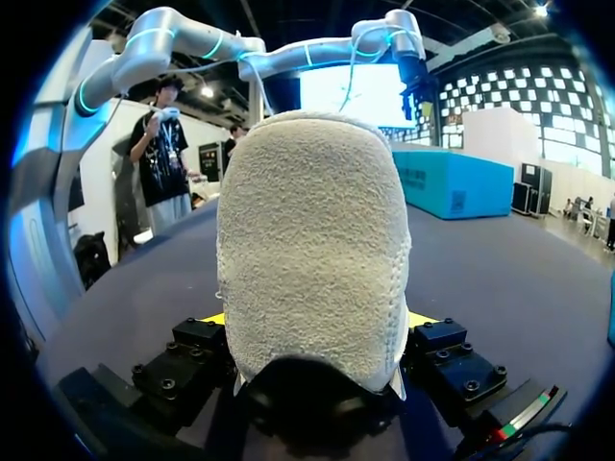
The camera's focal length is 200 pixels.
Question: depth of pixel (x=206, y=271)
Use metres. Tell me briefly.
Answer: It's 0.217 m away.

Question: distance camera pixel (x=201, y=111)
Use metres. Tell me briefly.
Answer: I'd estimate 4.084 m.

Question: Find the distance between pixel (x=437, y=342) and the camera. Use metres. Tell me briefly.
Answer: 0.063 m.

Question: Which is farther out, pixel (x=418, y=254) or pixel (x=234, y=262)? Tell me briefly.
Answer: I'd go with pixel (x=418, y=254).

